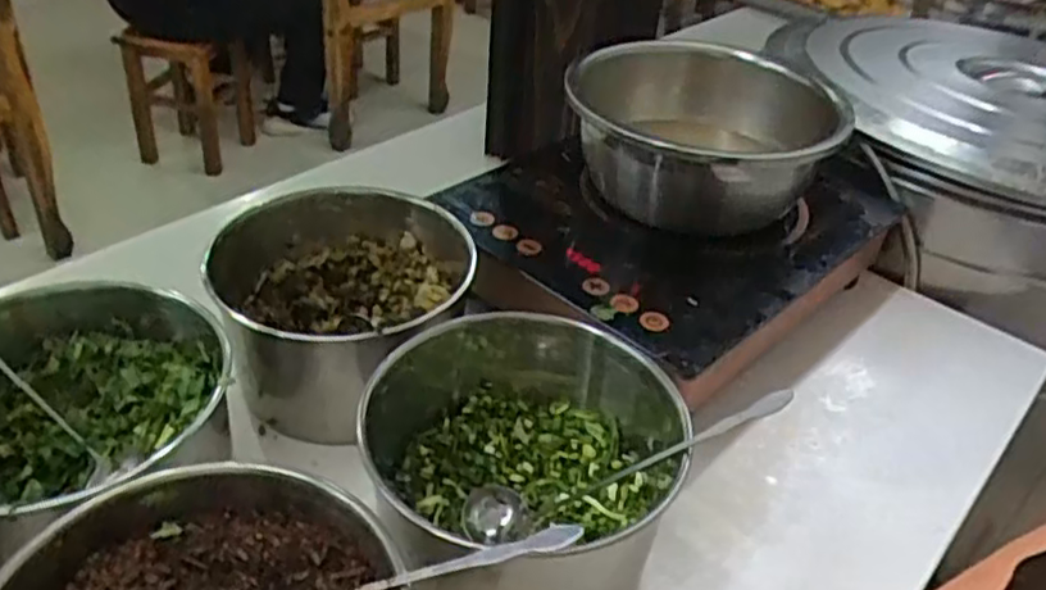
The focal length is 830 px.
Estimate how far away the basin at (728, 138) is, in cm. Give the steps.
Edges: (564, 91), (855, 122)
Real size ≈ 29.6 cm
Apparent size = √((855 − 564)² + (122 − 91)²) = 293 px
Depth = focal length × real size / apparent size = 830 × 29.6 / 293 = 83.8 cm
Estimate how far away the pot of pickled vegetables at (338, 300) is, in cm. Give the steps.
Edges: (201, 268), (476, 268)
Real size ≈ 23.7 cm
Apparent size = 476 − 201 = 275 px
Depth = focal length × real size / apparent size = 830 × 23.7 / 275 = 71.5 cm
